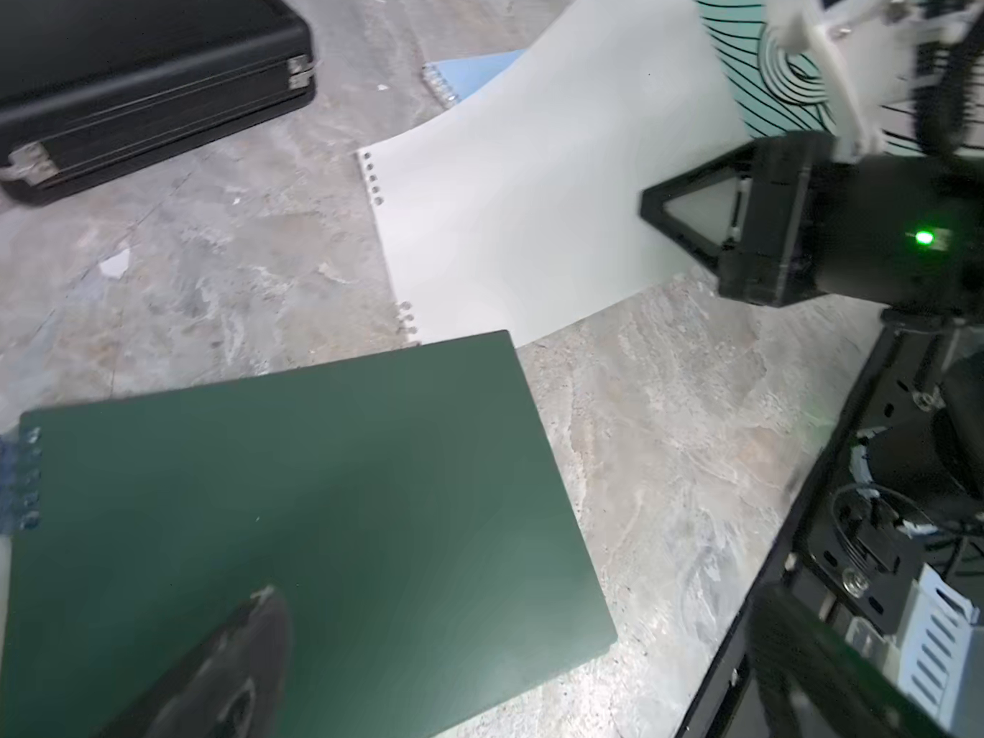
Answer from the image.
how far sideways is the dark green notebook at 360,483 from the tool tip 86mm left
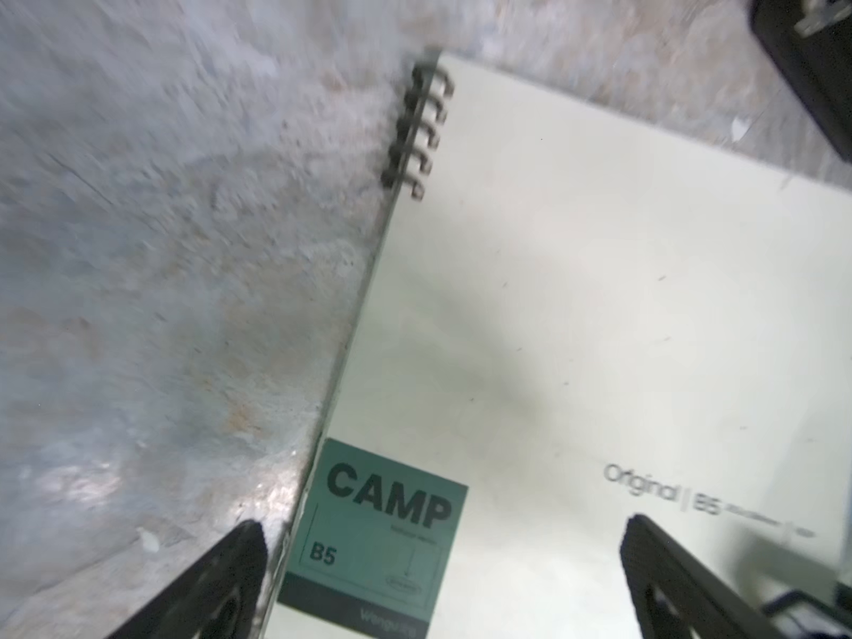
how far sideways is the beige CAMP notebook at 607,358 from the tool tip 63mm right
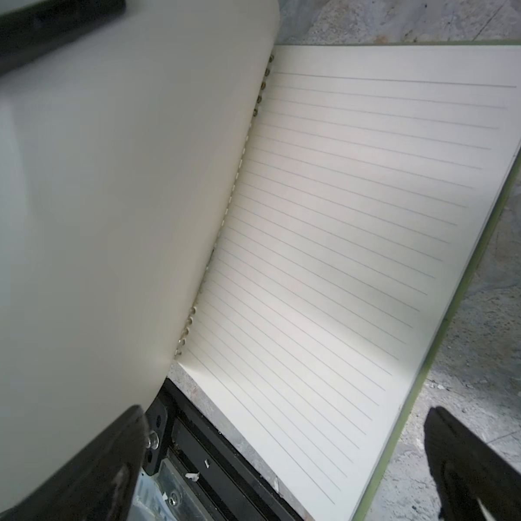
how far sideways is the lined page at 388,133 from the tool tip 62mm right
